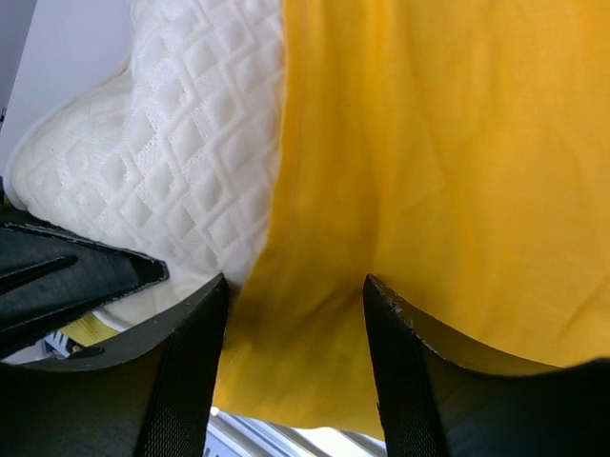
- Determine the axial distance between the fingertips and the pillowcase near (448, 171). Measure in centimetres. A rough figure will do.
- 4 centimetres
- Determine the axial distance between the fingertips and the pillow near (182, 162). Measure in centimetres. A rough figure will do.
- 2 centimetres
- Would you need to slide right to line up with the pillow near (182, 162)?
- no
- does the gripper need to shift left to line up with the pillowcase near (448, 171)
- no
